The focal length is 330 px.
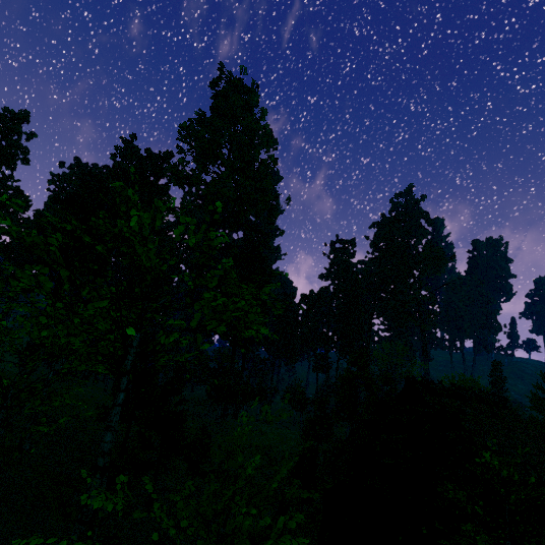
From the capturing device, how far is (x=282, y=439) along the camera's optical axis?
36.4m

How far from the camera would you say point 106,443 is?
1225cm

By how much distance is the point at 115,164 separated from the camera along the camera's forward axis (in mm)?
51158

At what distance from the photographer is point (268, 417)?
5.02 metres

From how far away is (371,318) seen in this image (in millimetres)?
63309

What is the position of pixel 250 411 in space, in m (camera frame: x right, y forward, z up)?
(-4.51, 66.39, -28.92)

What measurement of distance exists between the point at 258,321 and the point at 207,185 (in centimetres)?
3933

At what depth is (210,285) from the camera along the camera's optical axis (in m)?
17.0

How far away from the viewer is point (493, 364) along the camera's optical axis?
59784mm

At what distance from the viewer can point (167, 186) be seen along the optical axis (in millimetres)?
53801

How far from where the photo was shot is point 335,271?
65.7 metres

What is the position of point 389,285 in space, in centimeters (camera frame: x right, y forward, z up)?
(2297, 6278, -254)

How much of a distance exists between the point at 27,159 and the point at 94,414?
144 ft

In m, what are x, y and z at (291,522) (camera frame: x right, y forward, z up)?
(0.20, 3.33, -2.67)
